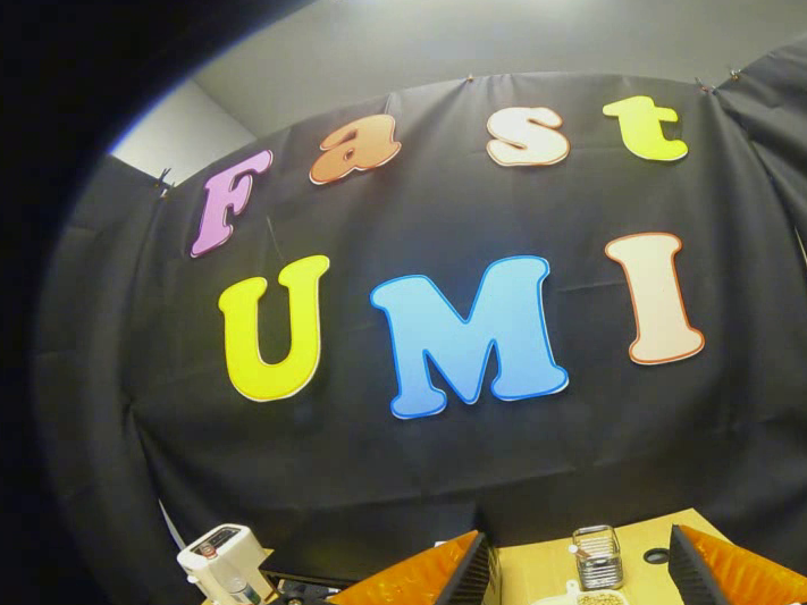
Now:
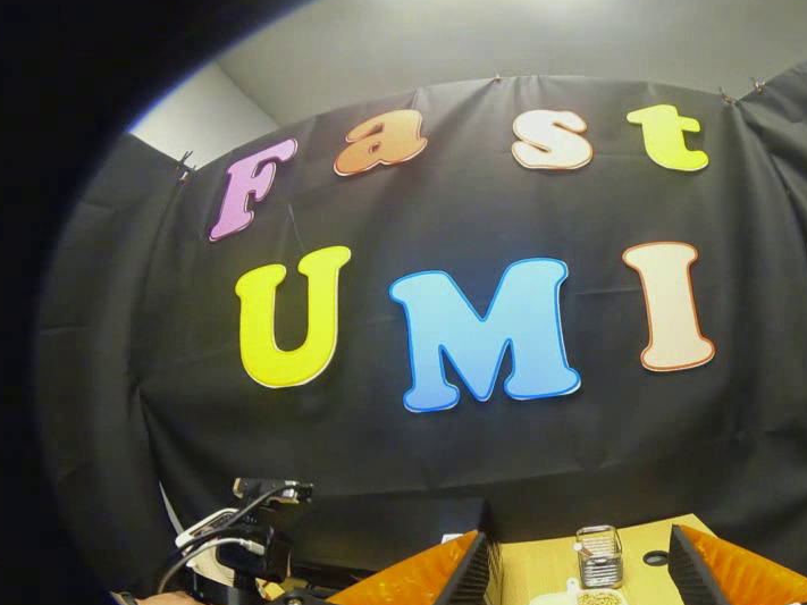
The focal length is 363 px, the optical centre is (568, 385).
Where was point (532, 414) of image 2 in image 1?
[521, 415]
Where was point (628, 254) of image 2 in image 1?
[610, 248]
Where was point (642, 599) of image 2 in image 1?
[644, 600]
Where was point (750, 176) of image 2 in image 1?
[731, 163]
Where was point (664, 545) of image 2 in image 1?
[664, 543]
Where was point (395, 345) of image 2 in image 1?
[379, 352]
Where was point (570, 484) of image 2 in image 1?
[565, 484]
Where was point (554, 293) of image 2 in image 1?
[537, 291]
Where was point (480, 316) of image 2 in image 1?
[463, 318]
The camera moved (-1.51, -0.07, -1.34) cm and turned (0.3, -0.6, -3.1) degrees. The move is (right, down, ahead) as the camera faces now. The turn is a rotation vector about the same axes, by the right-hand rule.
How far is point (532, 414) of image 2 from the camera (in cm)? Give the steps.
Match in image 1: (521, 415)
Lens distortion: small
With the camera's turn undone = (521, 415) rotated by (-0.3, 0.6, 3.1) degrees = (523, 414)
Disparity in x = 523 - 532 = -9 px, too small to triangulate
Depth ≈ 68.8 cm
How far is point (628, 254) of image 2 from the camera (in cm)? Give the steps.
Match in image 1: (610, 248)
Lens distortion: too large to triangulate
Depth ≈ 67.4 cm
